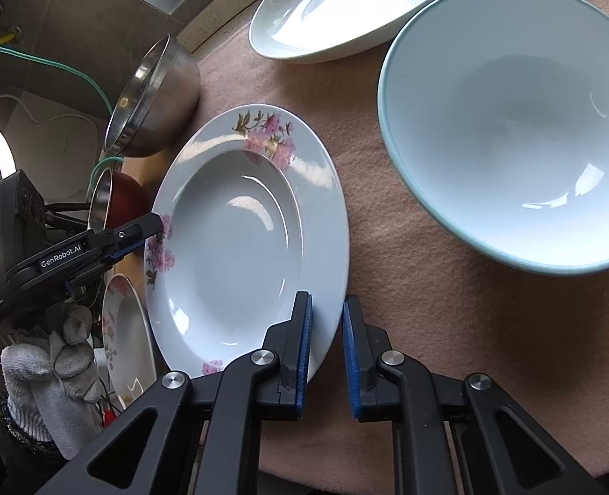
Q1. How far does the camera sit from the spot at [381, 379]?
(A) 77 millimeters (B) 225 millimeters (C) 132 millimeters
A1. A

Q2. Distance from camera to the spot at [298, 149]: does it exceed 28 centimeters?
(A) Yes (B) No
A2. B

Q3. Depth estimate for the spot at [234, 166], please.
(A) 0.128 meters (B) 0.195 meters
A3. B

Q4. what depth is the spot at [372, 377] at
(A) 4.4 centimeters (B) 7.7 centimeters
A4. B

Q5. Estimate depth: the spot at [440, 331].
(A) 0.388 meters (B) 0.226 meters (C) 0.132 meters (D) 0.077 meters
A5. C

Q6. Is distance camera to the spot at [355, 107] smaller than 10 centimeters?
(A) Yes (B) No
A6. B

